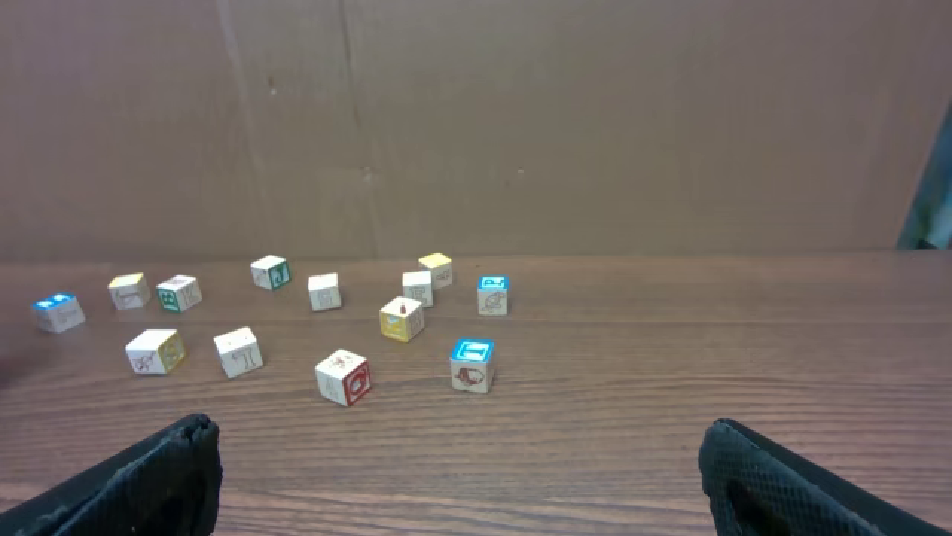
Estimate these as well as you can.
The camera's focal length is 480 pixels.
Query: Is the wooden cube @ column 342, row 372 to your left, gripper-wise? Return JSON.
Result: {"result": true}
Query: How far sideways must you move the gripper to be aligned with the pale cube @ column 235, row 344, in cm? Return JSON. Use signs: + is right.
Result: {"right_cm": -21.0}
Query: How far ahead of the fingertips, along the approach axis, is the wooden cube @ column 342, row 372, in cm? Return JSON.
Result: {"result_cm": 23.6}
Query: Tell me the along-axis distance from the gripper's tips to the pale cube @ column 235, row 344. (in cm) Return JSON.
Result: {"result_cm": 28.3}
